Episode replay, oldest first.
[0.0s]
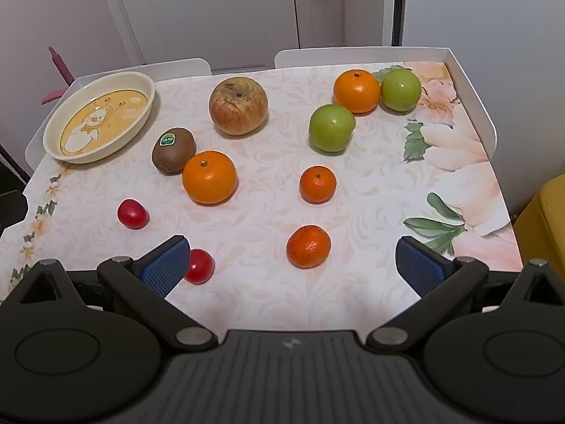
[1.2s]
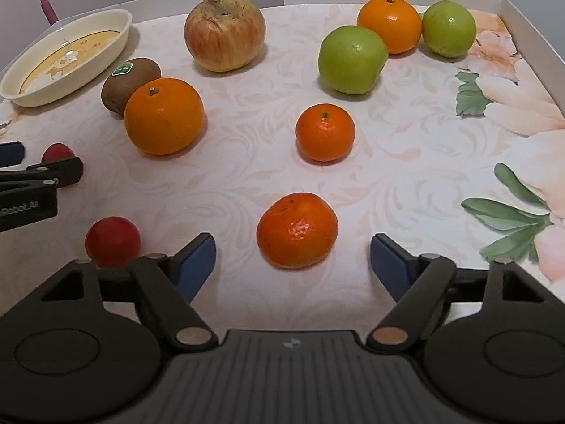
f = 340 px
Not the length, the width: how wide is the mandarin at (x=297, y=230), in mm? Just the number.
40
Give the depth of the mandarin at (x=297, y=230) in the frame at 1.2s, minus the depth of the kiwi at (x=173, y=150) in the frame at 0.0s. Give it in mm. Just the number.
-218
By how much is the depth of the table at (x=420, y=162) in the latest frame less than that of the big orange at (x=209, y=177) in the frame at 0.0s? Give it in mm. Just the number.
126
